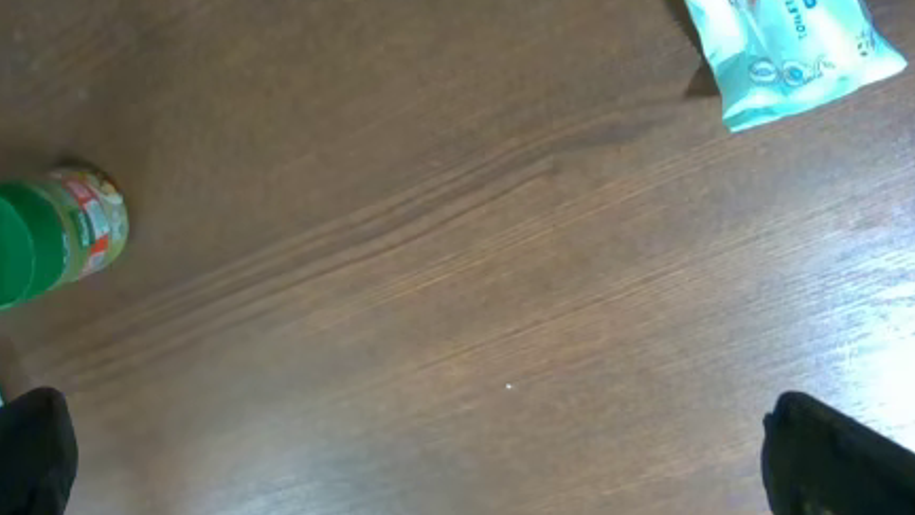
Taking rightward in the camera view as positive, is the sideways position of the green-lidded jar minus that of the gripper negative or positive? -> negative
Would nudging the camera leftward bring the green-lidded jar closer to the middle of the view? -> yes
